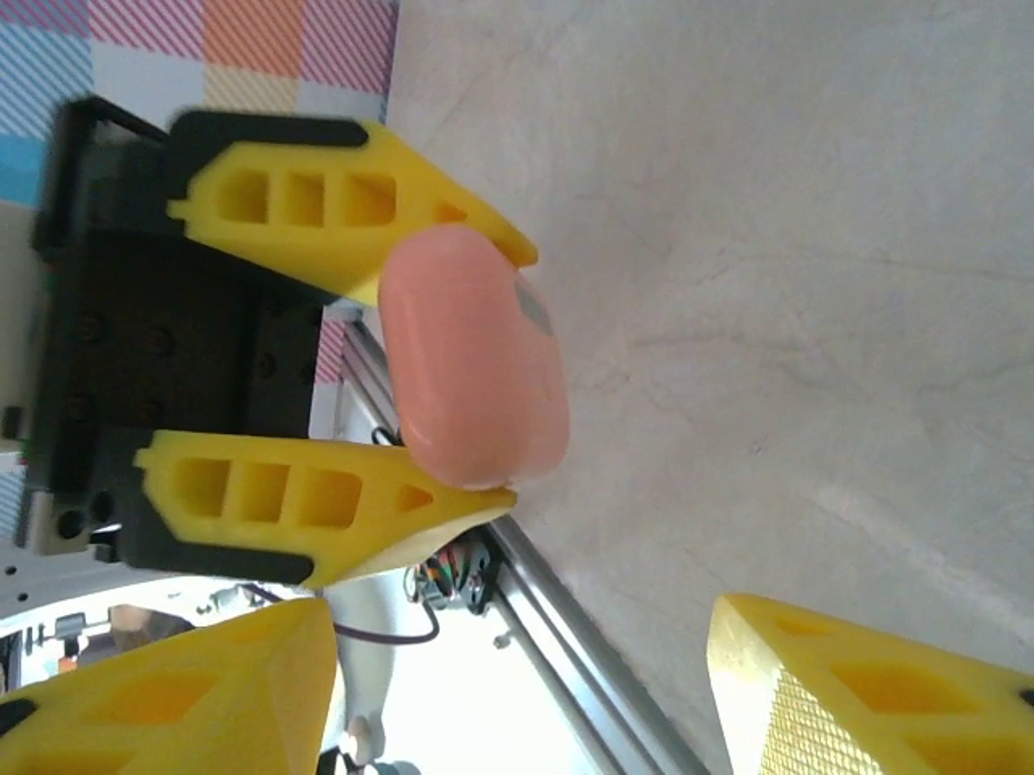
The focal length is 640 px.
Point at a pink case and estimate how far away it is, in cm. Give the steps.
Position in the image: (475, 367)
Edge pixels: (448, 225), (498, 485)
Size in the image = sqrt((498 - 448)**2 + (485 - 225)**2) = 265 px
True size ~ 4.2 cm
Depth = focal length * true size / size in the image = 640 * 4.2 / 265 = 10.1 cm
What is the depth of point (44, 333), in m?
0.12
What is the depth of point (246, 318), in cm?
15.6
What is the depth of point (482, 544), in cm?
49.2
